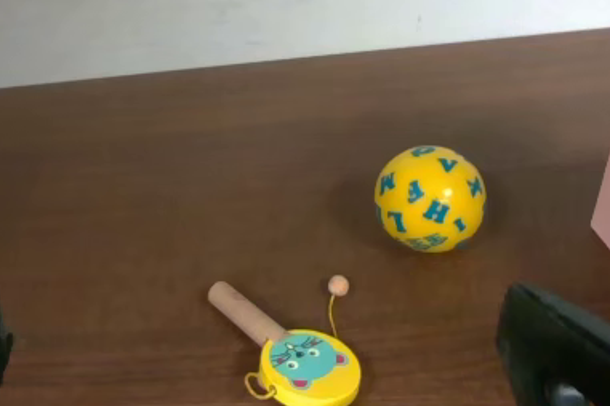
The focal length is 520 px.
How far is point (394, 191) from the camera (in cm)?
32.5
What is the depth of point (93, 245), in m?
0.388
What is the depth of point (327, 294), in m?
0.320
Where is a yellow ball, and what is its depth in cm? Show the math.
Location: (428, 194)
Endpoints: (375, 199), (485, 199)
Size in the image = 485 - 375 = 110 px
Actual size: about 6.7 cm
Depth = focal length * actual size / size in the image = 520 * 6.7 / 110 = 31.7 cm
